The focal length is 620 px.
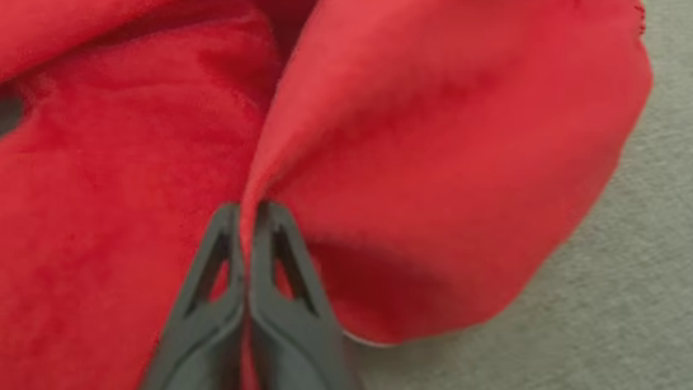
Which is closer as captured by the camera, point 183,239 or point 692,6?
point 183,239

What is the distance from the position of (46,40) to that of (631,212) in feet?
0.537

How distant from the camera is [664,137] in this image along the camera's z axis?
0.221 meters

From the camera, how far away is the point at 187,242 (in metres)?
0.125

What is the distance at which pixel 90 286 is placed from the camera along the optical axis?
0.368ft

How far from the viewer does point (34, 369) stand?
9.9 cm

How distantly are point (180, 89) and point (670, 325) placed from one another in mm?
136

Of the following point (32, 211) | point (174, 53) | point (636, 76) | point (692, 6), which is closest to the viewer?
point (32, 211)

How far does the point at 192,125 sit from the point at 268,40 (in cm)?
3.2

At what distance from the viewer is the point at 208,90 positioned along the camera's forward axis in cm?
13.9

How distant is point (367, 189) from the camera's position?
12.1 cm

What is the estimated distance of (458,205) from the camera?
0.418 ft

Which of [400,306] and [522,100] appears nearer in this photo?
[400,306]

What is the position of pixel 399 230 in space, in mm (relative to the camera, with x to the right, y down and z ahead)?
(9, 7, 119)

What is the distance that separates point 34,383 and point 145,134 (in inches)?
2.35

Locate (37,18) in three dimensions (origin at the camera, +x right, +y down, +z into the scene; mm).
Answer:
(-63, -37, 118)

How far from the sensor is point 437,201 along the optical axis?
0.126 metres

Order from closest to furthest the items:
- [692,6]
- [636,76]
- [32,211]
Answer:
[32,211]
[636,76]
[692,6]

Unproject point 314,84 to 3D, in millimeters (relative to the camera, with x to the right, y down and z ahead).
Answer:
(-7, -22, 121)

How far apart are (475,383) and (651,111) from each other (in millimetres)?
138

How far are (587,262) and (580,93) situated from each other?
0.044 metres

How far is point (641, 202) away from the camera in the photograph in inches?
7.65
